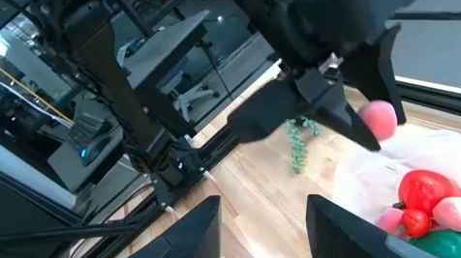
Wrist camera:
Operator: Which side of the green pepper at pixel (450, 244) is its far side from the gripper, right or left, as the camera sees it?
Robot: Right.
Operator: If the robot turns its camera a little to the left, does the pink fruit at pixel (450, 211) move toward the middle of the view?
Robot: No.
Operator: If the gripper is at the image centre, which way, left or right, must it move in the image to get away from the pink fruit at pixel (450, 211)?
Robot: Left.
